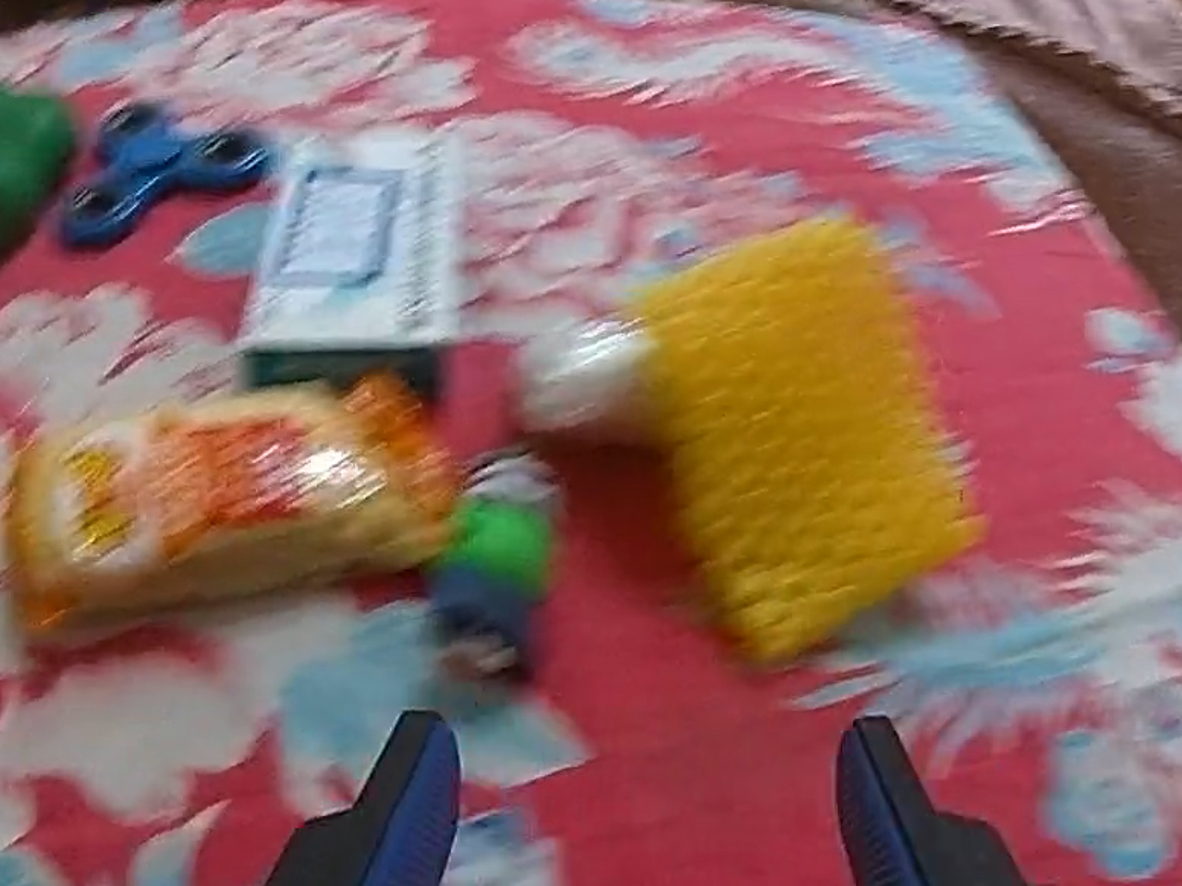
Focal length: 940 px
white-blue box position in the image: 367,251
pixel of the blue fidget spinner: 154,175
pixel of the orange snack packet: 215,518
